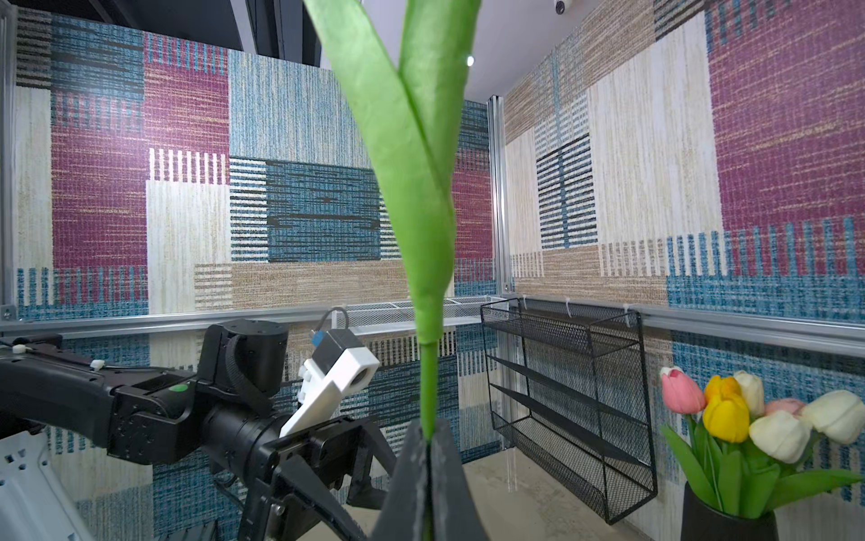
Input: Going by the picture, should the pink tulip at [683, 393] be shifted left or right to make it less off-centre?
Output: Left
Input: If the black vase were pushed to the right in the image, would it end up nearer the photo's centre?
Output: No
